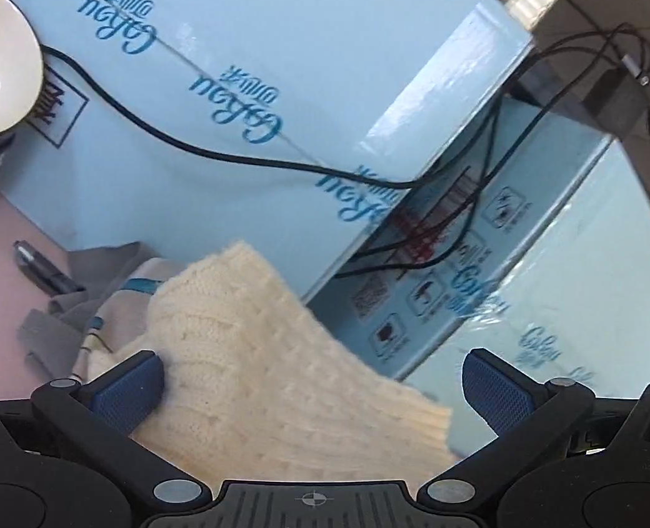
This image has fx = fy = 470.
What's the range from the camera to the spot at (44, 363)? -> 16.5 cm.
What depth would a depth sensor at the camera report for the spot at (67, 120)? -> 22.7 cm.
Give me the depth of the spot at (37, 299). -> 20.5 cm.
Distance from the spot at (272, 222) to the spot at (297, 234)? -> 1.5 cm.
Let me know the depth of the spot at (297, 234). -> 25.4 cm.
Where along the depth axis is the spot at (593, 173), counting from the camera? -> 25.2 cm.
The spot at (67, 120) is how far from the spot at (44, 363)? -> 14.1 cm.
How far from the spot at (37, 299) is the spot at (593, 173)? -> 32.4 cm.
